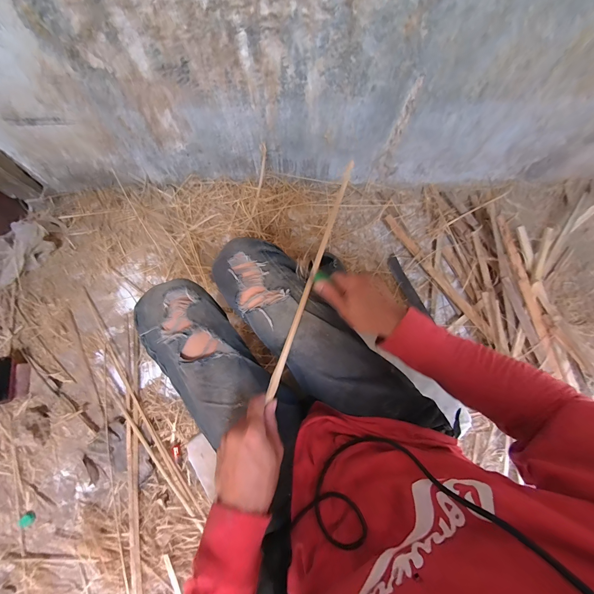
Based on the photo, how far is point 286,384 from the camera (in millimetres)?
507

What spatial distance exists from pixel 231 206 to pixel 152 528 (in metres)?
0.99

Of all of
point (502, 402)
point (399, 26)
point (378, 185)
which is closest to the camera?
point (502, 402)

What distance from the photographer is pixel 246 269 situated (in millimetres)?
434

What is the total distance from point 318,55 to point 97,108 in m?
0.60

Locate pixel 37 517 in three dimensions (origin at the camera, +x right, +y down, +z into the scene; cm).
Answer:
(-71.2, 60.6, 75.5)

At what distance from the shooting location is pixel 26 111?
2.455ft

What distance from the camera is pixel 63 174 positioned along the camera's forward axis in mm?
951

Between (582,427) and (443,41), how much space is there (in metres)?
0.77

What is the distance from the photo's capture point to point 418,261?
3.002 ft

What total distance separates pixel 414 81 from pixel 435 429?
799 mm

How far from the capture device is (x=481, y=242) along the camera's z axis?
899mm

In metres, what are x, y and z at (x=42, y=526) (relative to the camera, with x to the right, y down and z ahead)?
(-0.696, 0.627, 0.752)

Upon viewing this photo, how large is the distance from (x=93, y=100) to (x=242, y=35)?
442mm

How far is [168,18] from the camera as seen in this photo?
1.842 feet

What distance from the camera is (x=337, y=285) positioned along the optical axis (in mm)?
450

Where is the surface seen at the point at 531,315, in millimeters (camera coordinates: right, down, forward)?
(666, 53, 787)

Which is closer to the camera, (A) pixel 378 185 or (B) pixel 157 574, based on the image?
(B) pixel 157 574

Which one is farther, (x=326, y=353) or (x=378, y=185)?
(x=378, y=185)

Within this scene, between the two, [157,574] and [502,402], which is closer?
[502,402]

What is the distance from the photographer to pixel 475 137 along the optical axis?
84.6cm

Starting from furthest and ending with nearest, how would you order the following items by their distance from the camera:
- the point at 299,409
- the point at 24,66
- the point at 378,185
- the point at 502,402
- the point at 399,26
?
the point at 378,185, the point at 24,66, the point at 399,26, the point at 299,409, the point at 502,402

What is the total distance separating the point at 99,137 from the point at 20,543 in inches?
45.57
